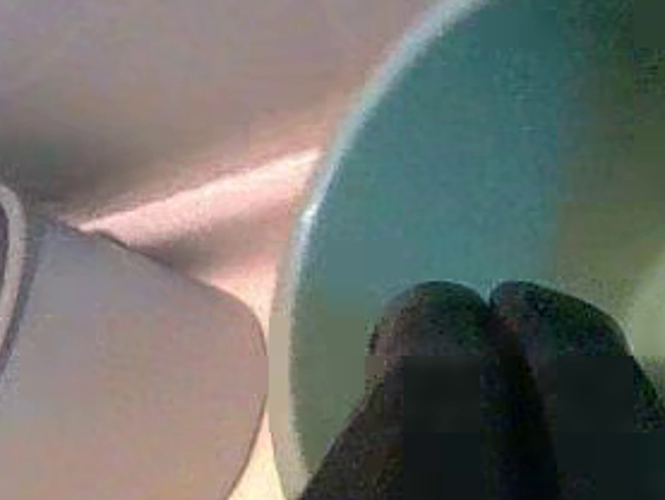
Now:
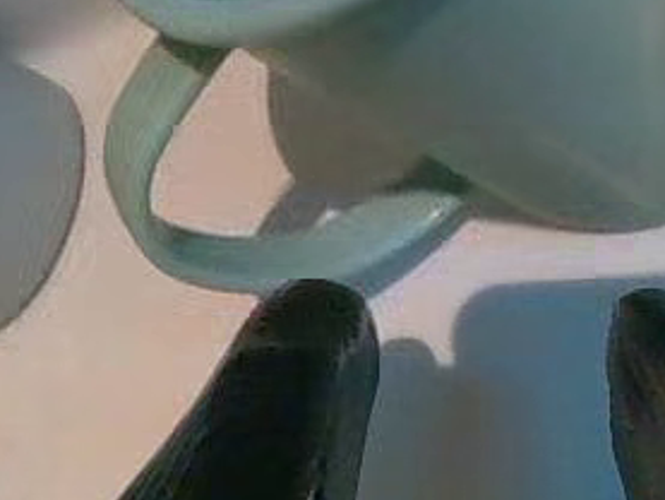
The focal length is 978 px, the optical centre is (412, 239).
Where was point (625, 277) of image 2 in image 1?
out of view
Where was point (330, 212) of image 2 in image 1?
out of view
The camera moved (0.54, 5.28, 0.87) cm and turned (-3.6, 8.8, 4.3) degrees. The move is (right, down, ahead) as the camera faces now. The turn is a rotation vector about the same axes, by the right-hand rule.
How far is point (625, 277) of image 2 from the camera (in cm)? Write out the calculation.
In image 1: out of view, so can't triangulate
Depth ≈ 15.2 cm
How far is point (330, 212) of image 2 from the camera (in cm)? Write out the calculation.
In image 1: out of view, so can't triangulate
Depth ≈ 19.3 cm
